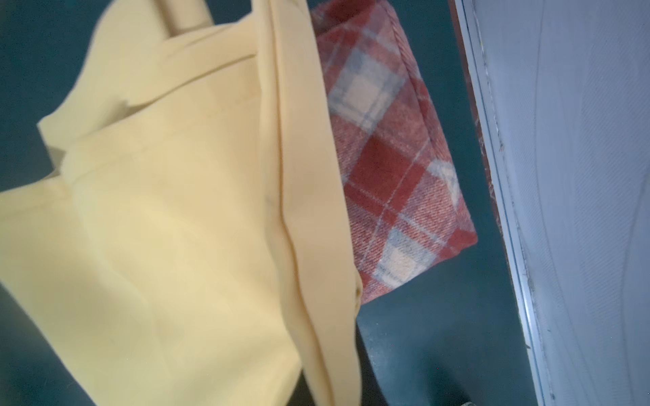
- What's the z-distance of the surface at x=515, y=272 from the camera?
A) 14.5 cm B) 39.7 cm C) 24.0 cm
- C)
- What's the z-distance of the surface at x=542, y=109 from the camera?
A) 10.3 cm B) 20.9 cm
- B)
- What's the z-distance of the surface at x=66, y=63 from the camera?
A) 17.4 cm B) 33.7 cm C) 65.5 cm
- A)
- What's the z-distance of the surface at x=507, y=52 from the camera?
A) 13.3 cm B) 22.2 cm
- B)
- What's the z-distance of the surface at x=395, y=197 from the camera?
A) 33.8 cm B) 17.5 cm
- B)
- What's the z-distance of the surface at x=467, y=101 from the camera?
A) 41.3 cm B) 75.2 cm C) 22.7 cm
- C)
